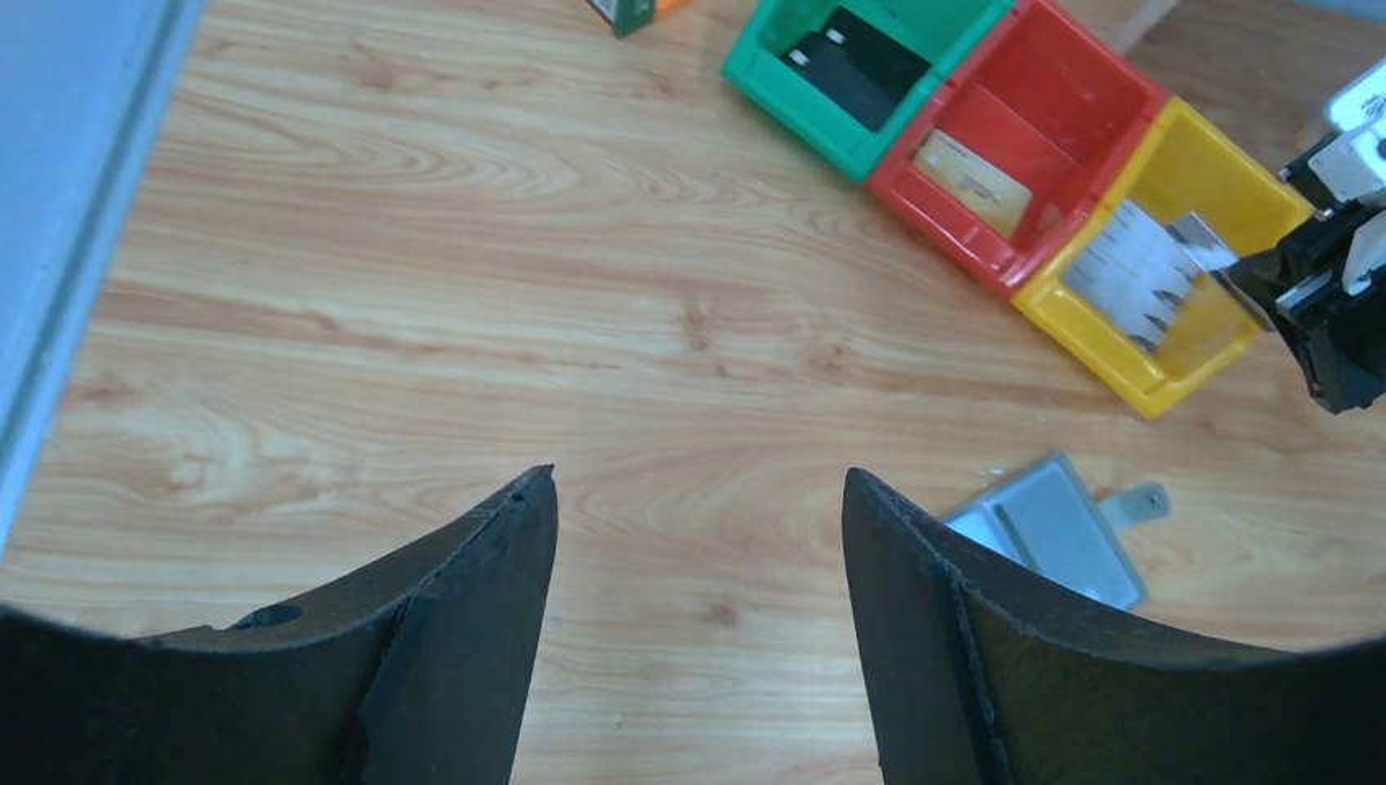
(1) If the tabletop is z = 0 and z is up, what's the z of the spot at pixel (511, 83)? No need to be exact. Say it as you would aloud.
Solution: zero centimetres
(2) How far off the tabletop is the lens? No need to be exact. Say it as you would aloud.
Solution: thirty-nine centimetres
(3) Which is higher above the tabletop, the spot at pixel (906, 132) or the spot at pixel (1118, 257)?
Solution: the spot at pixel (906, 132)
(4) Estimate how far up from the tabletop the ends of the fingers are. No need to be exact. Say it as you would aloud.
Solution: twenty-five centimetres
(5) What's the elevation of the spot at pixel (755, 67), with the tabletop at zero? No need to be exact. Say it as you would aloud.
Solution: four centimetres
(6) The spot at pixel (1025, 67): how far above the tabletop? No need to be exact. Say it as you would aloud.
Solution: four centimetres
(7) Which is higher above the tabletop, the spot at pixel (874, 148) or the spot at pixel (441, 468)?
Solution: the spot at pixel (874, 148)
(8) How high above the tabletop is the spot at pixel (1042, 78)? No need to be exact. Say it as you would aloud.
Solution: four centimetres
